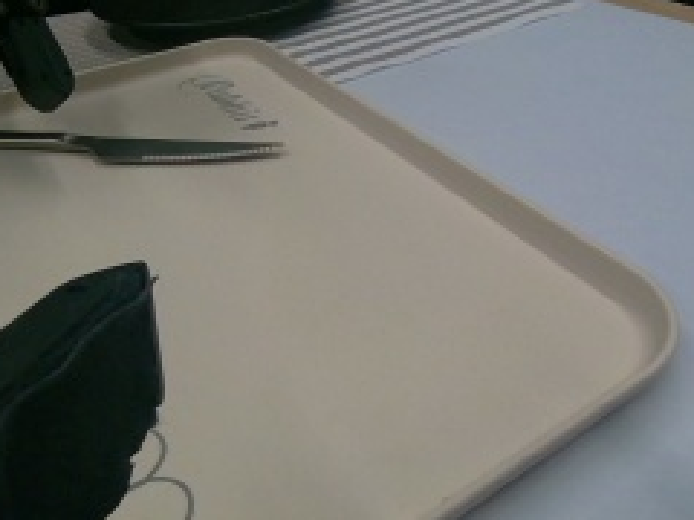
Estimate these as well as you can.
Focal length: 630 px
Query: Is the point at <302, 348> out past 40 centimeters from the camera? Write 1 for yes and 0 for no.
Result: 0
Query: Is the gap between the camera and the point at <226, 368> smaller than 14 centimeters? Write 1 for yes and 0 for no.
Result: 0
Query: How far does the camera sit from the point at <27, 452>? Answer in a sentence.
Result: The estimated depth of the point at <27, 452> from the camera is 6.4 centimeters.
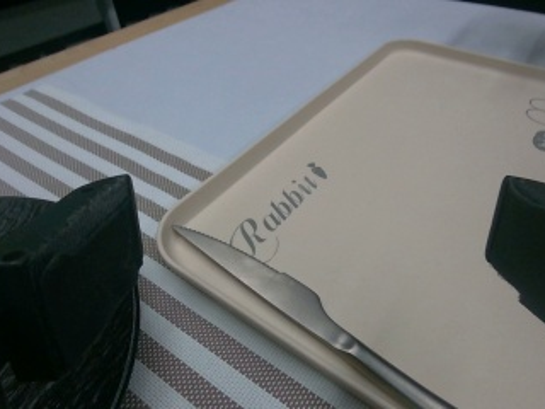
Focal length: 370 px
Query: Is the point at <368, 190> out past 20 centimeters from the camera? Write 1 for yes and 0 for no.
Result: 1
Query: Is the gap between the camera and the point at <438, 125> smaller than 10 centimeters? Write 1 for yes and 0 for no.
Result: 0
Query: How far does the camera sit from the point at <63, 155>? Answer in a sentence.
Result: The estimated depth of the point at <63, 155> from the camera is 29.3 centimeters.
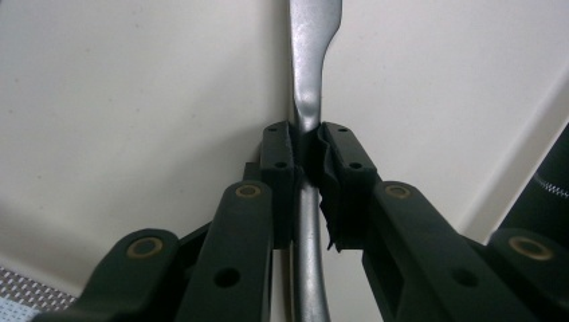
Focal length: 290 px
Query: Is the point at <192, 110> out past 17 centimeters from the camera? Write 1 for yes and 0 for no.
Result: 0
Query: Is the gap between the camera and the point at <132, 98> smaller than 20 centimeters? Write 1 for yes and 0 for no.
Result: 1
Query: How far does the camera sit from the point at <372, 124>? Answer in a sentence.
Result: The estimated depth of the point at <372, 124> from the camera is 12.1 centimeters.
